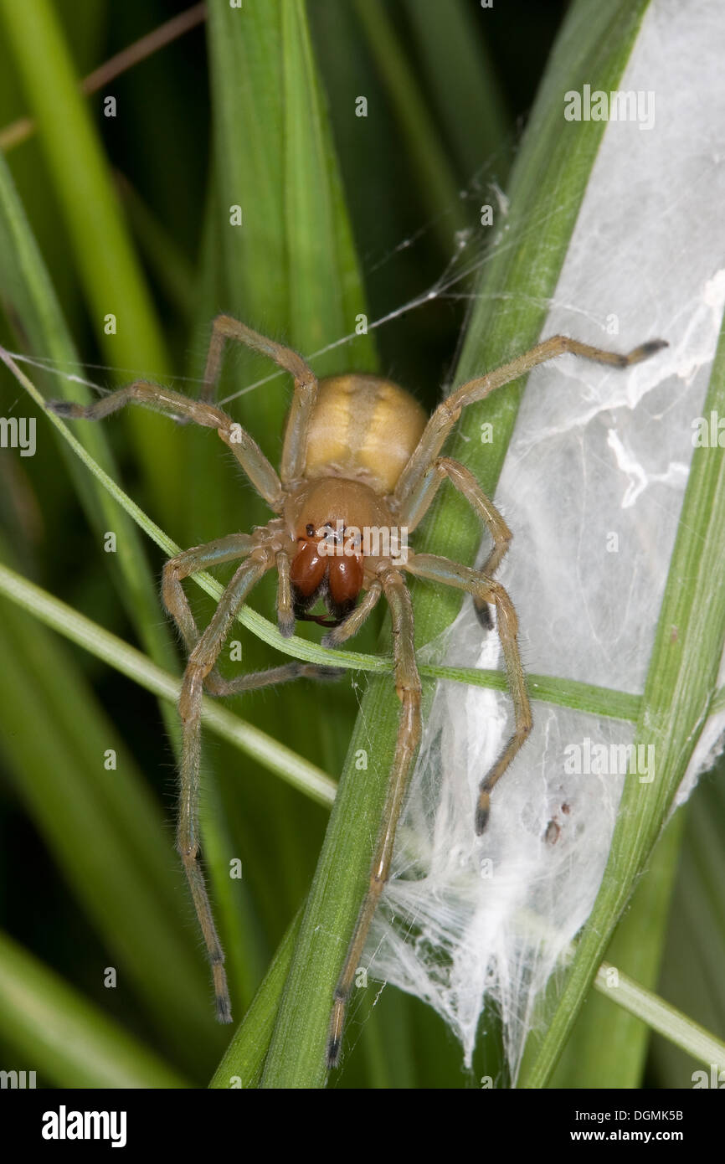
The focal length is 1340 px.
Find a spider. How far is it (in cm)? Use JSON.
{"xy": [333, 564], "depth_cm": 6.7}
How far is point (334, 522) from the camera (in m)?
0.068
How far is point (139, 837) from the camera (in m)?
0.067
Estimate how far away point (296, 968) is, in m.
0.052
